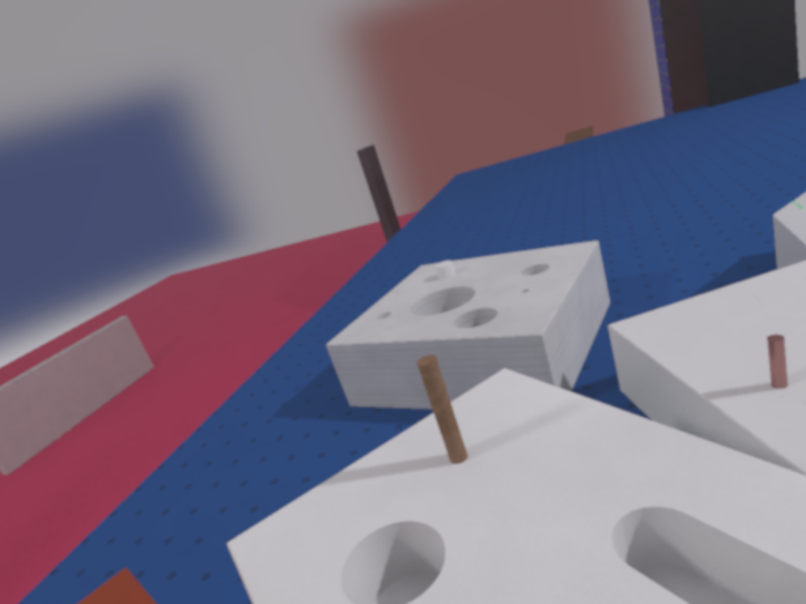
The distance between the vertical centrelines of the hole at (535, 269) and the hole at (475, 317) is 65 mm.
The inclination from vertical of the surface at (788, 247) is 0 degrees.
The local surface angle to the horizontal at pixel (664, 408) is 90 degrees.
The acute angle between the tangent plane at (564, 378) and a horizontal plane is 90 degrees.
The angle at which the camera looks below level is 18 degrees.
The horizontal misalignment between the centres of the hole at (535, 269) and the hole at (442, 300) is 60 mm.
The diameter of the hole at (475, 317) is 25 mm.
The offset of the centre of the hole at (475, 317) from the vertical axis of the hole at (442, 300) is 45 mm.
